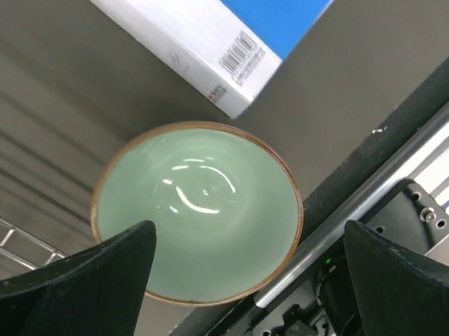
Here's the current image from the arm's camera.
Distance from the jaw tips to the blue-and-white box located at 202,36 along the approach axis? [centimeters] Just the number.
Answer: 11
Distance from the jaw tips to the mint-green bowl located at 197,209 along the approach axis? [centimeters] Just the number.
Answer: 5
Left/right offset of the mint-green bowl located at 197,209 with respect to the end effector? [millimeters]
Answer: left by 40
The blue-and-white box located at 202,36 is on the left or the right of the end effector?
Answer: left
